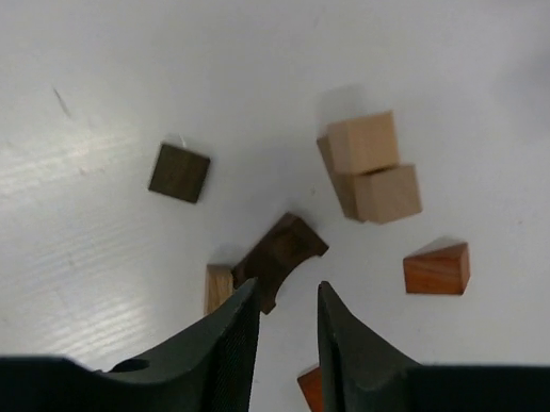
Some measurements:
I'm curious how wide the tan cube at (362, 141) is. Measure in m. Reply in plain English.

In reality, the tan cube at (362, 141) is 0.040 m wide.

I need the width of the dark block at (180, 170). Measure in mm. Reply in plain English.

The width of the dark block at (180, 170) is 29 mm.

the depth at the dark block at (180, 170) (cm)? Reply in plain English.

The distance between the lens and the dark block at (180, 170) is 24.8 cm.

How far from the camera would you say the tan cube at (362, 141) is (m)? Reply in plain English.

The tan cube at (362, 141) has a depth from the camera of 0.232 m.

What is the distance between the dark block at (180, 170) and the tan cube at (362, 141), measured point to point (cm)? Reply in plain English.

The segment joining the dark block at (180, 170) and the tan cube at (362, 141) has a length of 10.8 cm.

